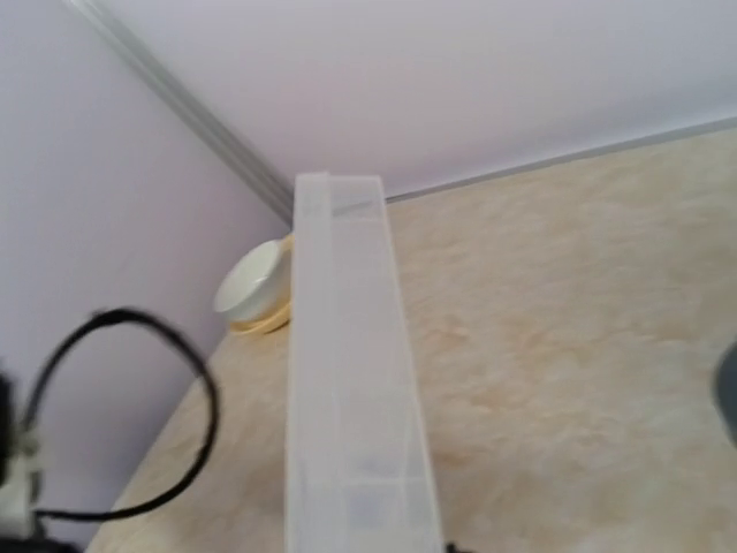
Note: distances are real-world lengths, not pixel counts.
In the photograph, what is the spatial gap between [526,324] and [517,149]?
26.5cm

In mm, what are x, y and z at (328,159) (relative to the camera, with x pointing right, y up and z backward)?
(-50, 172, -851)

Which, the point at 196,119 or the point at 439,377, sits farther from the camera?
the point at 196,119

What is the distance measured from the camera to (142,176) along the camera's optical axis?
0.85 metres

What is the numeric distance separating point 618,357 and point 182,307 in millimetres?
667

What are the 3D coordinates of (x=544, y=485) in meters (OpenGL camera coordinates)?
(0.116, -0.133, -0.355)

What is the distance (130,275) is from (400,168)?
16.46 inches

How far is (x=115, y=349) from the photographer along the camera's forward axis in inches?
31.61

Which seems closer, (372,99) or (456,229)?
(456,229)

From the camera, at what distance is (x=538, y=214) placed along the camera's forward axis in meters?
0.55

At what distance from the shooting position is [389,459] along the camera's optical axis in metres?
0.09

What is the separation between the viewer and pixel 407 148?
0.74 m

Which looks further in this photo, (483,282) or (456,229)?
(456,229)

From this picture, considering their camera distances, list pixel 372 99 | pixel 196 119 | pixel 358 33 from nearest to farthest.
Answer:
pixel 358 33 → pixel 372 99 → pixel 196 119

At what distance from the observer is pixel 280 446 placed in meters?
0.58

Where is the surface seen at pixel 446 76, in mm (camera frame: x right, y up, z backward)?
(90, 217, -616)

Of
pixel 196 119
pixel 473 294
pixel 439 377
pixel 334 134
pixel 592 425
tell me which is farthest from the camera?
pixel 196 119

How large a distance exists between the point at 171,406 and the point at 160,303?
0.15 metres

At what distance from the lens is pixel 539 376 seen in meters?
0.42

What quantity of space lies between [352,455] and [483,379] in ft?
1.26

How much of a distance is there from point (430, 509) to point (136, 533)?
692 millimetres

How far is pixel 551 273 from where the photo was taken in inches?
19.12

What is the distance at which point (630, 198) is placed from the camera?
47.7 cm
